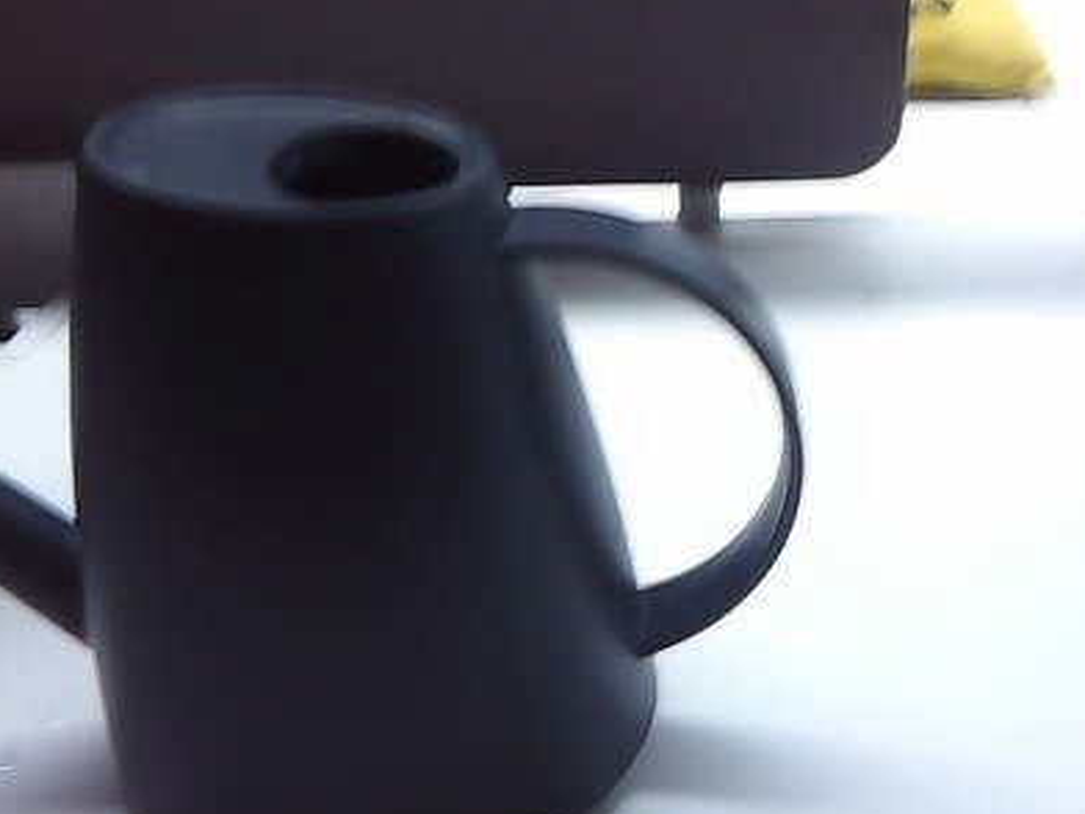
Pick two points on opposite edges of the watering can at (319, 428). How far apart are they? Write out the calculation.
Real size ≈ 19.2 cm
Endpoints: (79, 176), (632, 757)
Size in the image = √((632 − 79)² + (757 − 176)²) = 802 px
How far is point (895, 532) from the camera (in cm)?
42.1
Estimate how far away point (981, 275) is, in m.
0.592
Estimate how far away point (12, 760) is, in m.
0.353
